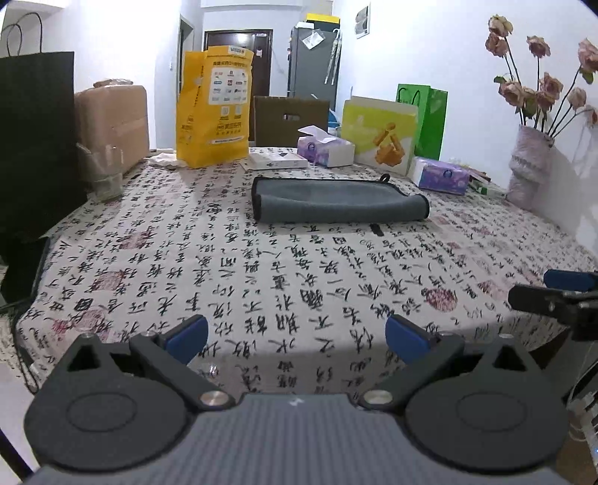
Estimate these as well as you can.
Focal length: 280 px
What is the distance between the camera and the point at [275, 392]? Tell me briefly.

8.9 in or so.

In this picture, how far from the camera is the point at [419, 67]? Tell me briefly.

That's 48.2 in.

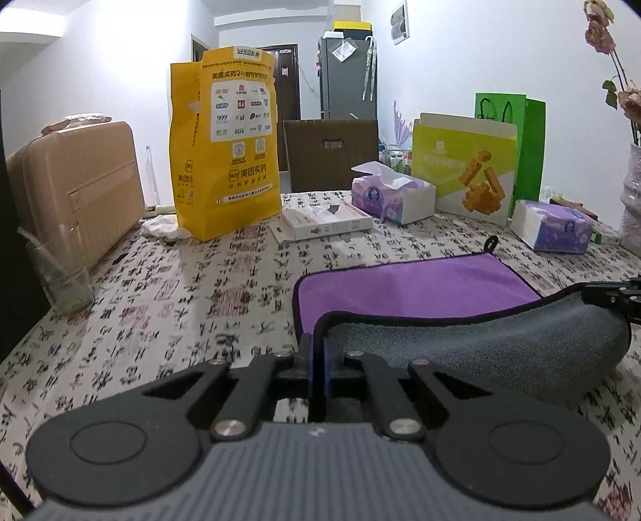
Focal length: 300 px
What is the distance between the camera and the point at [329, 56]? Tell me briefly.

96.0 in or so.

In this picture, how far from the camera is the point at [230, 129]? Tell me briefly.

That's 15.3 in.

